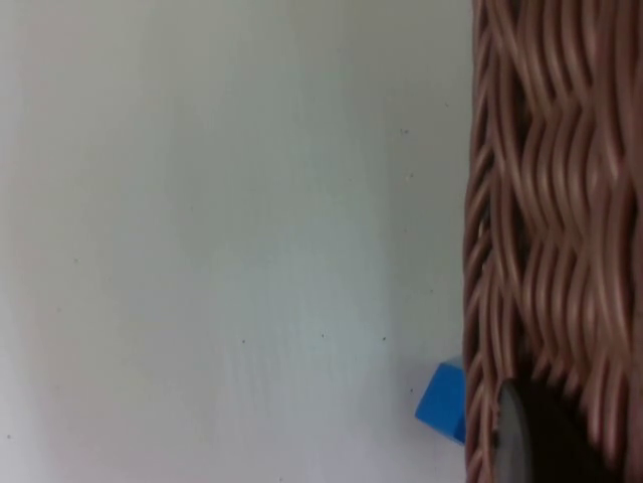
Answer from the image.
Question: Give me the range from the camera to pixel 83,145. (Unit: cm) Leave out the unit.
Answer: 21.1

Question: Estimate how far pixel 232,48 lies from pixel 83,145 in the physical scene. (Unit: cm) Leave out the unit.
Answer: 6.5

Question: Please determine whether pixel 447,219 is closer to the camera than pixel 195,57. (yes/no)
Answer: No.

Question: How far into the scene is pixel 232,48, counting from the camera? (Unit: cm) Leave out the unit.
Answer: 23.2

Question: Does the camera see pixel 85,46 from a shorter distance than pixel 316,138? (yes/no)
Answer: Yes.

